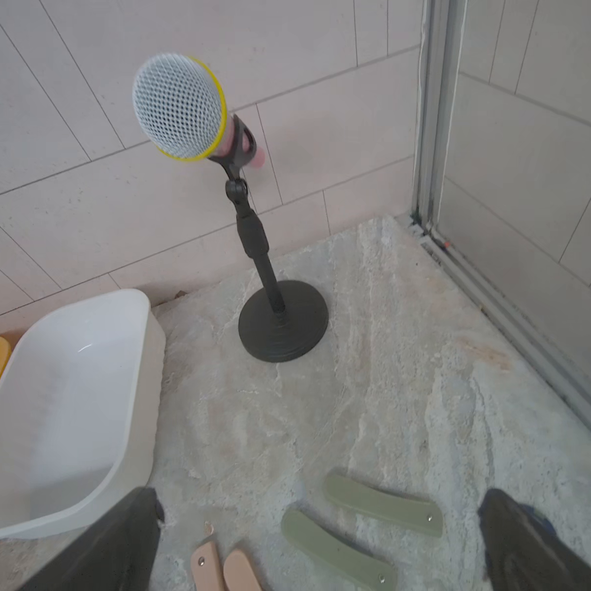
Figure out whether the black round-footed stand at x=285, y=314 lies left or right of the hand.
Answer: left
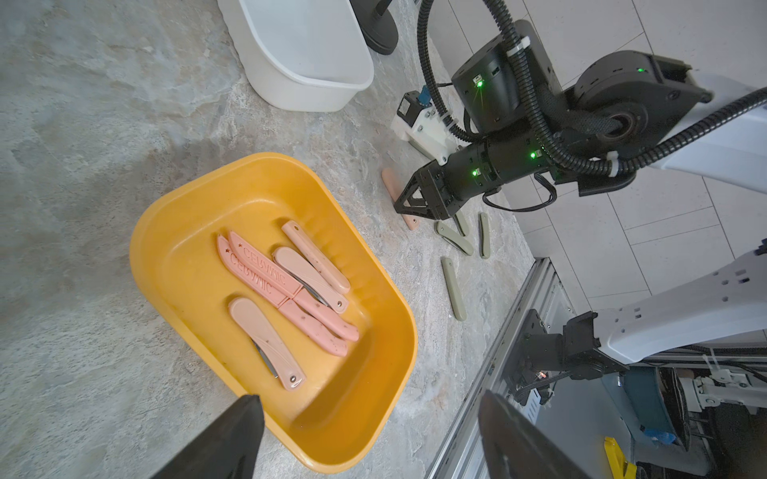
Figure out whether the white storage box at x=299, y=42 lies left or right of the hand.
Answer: left
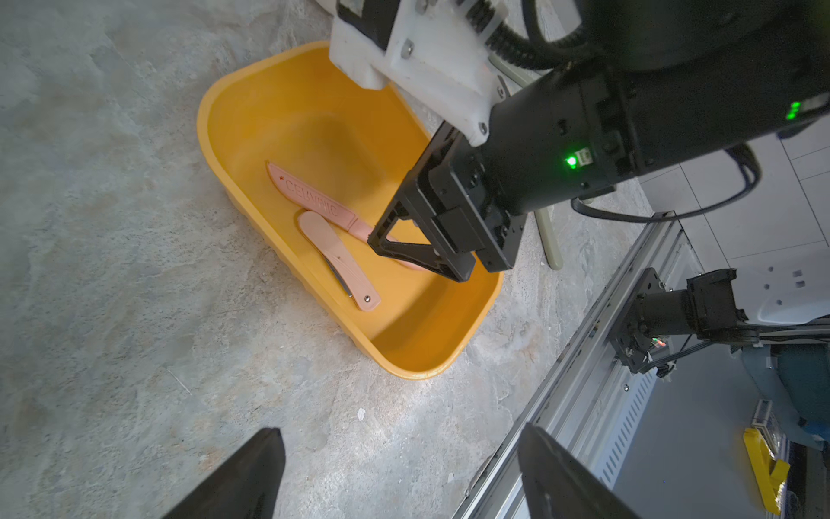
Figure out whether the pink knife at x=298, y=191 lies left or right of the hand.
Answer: left
